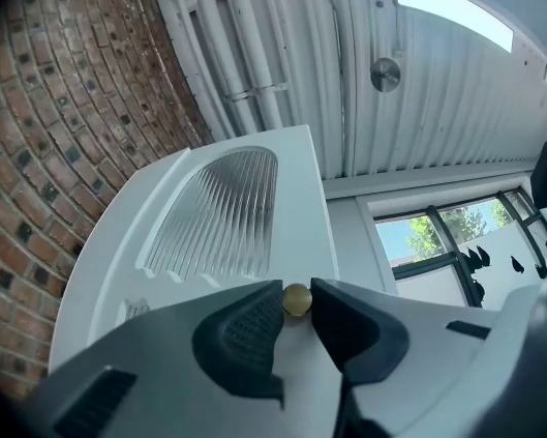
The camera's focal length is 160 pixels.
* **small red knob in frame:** no
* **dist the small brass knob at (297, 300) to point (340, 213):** 58.9 inches
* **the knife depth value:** not found
